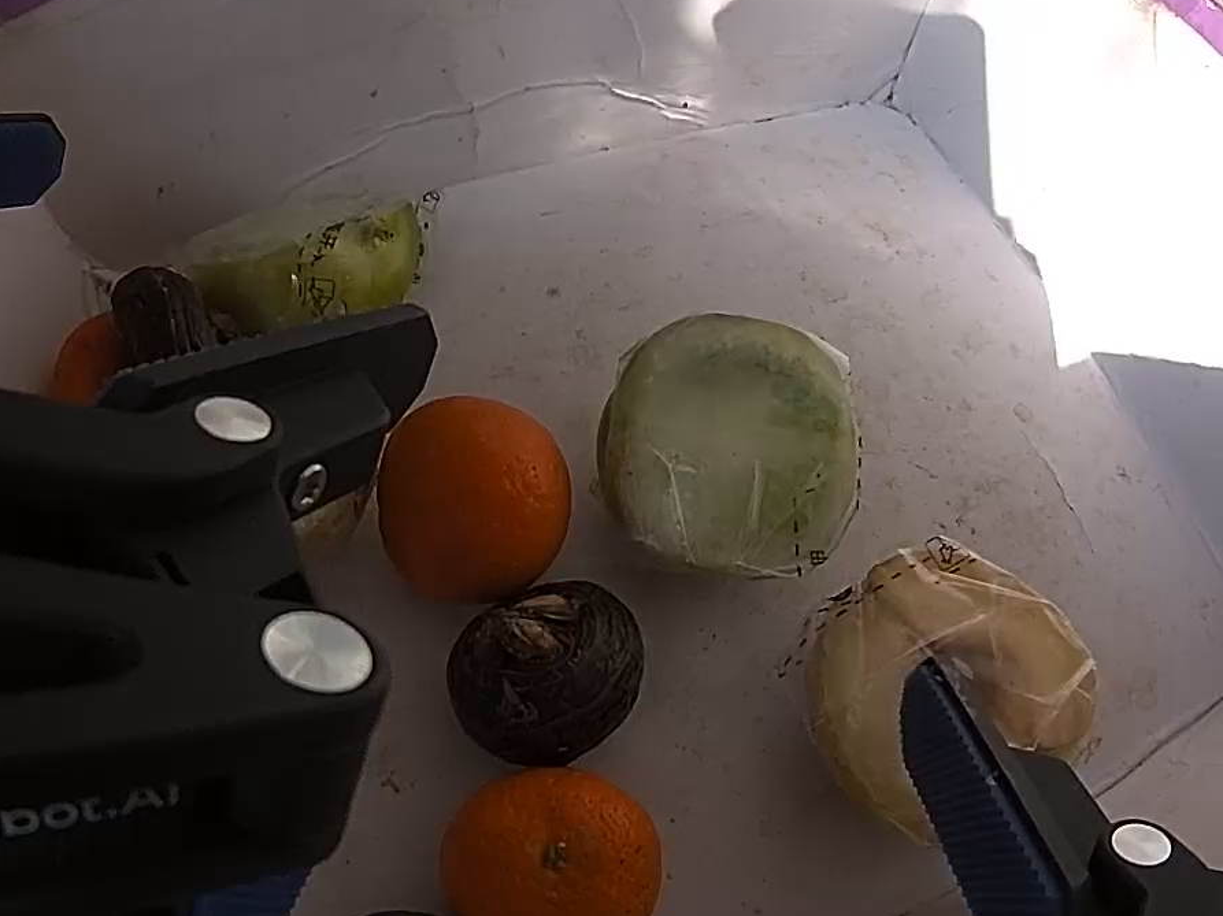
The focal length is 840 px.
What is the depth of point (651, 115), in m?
0.260
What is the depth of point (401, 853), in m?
0.160
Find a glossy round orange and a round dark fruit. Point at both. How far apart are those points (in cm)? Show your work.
Glossy round orange: at (95, 352), depth: about 17.3 cm
Round dark fruit: at (544, 674), depth: about 15.8 cm
Gap in the image plane: about 13.2 cm
Depth gap = 17.3 - 15.8 = 1.5 cm
Total distance = sqrt(gap in the image plane^2 + depth gap^2) = sqrt(13.2^2 + 1.5^2) = 13.3 cm
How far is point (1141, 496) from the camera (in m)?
0.216
